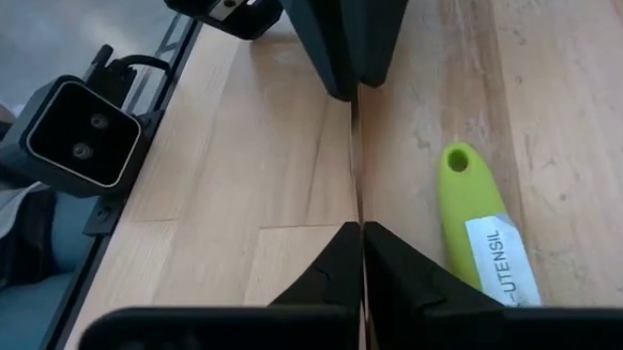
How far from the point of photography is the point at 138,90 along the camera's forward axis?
229 mm

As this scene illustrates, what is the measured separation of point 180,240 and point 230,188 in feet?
0.105

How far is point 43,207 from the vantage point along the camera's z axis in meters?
0.558

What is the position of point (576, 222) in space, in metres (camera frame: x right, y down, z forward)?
(0.074, 0.013, 0.092)

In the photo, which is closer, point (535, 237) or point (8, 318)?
point (535, 237)

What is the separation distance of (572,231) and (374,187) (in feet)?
0.199

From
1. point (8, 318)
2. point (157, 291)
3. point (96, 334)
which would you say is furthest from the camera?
point (8, 318)

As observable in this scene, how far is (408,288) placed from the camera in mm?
64

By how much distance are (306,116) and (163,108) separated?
11.0cm

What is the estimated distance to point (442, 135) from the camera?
124 millimetres

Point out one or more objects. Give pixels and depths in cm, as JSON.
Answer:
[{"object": "green handle", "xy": [485, 233], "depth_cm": 9.0}]

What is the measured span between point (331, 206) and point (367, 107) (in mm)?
46

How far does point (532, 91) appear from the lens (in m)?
0.116

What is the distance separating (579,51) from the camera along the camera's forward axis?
115 millimetres

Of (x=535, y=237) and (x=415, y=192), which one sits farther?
(x=415, y=192)

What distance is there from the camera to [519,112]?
114mm

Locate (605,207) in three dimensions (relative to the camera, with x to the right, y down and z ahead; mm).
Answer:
(81, 9, 91)

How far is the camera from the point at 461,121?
4.83 inches
